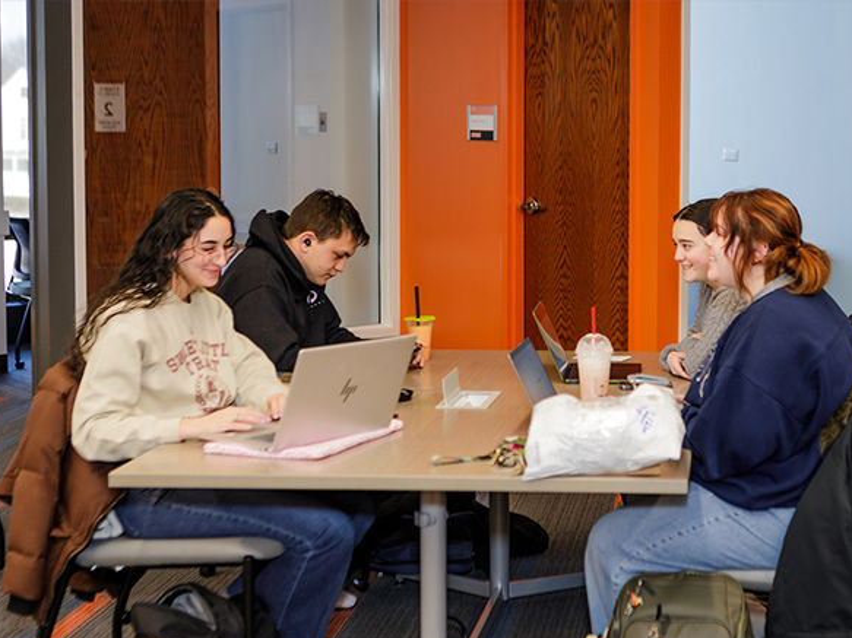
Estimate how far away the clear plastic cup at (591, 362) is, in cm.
249.8
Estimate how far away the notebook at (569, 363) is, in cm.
303.7
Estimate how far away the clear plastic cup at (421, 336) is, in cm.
339.5
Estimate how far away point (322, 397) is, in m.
2.035
